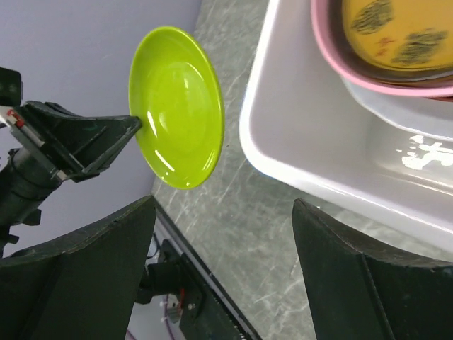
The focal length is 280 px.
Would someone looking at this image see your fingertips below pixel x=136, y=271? No.
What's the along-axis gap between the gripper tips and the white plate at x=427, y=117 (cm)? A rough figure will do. Something like 4 cm.
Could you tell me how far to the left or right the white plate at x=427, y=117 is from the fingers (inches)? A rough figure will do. That's 4 in to the right.
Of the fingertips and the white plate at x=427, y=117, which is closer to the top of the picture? The white plate at x=427, y=117 is nearer the top of the picture than the fingertips.
